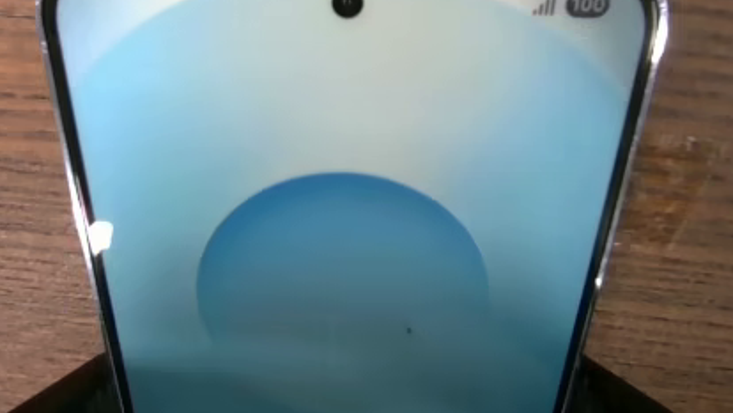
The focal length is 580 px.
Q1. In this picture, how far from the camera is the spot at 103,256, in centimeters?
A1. about 7.8 cm

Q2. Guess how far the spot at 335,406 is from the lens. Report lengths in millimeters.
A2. about 89 mm

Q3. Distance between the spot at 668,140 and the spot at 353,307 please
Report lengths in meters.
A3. about 0.050 m

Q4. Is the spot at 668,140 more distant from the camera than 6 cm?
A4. yes

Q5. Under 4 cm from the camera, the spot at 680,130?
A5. no

